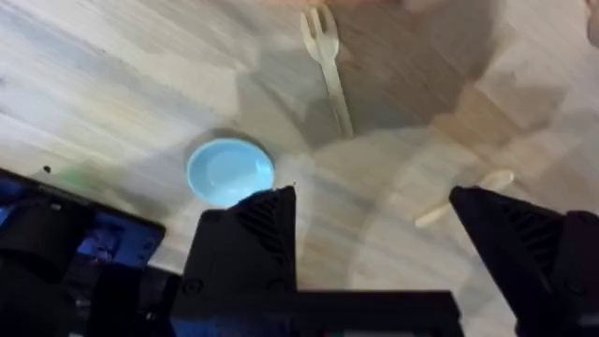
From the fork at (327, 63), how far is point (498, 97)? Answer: 6.2 in
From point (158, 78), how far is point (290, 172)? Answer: 5.6 in
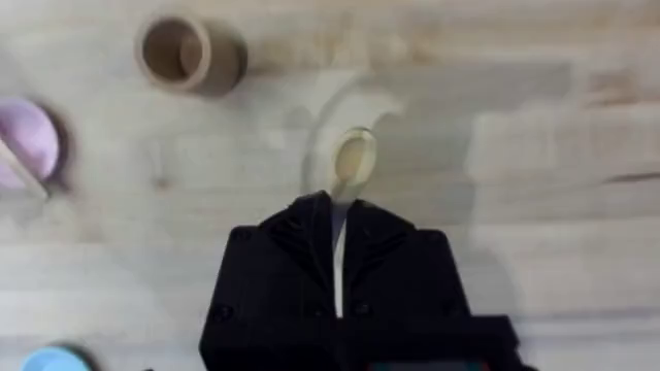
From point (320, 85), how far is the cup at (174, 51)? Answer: 4.7 in
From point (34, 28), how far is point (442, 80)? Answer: 14.1 in
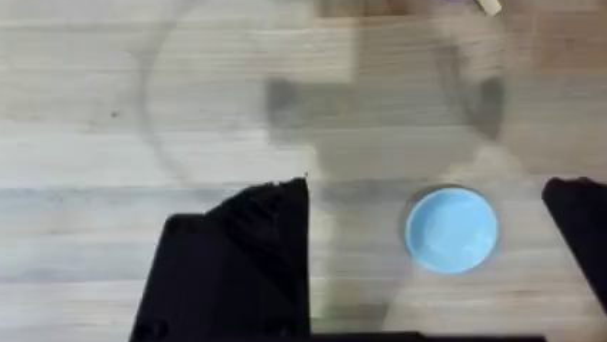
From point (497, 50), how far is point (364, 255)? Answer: 8.3 in
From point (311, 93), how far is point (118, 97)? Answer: 6.4 in
